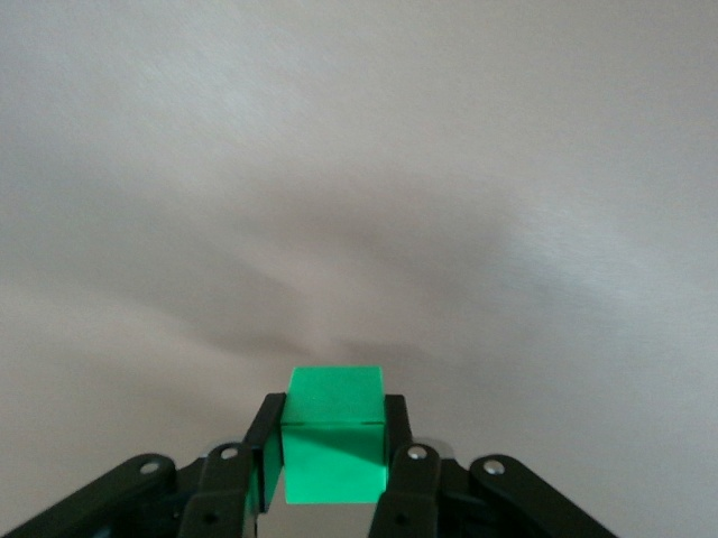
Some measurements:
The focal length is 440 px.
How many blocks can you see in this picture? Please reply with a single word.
One
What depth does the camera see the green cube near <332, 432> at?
about 5.4 inches
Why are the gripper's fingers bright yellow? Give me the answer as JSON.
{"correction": "The gripper's fingers are black, not bright yellow."}
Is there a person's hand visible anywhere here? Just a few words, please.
No, no hand is visible.
